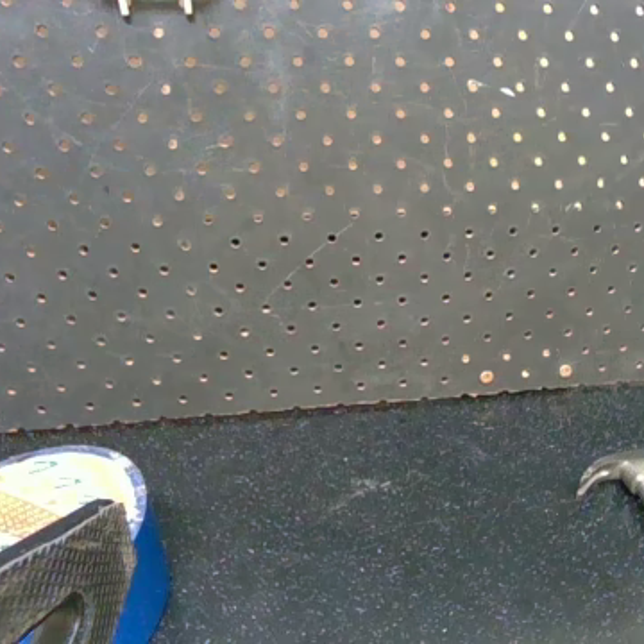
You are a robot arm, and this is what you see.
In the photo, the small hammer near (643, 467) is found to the right of the gripper.
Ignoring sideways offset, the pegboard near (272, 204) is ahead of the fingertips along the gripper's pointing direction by 226 mm.
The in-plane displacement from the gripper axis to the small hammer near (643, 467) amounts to 120 mm right and 131 mm down.
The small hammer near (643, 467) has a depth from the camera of 298 mm.
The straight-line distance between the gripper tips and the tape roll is 216 mm.
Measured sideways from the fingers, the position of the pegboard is 73 mm left.
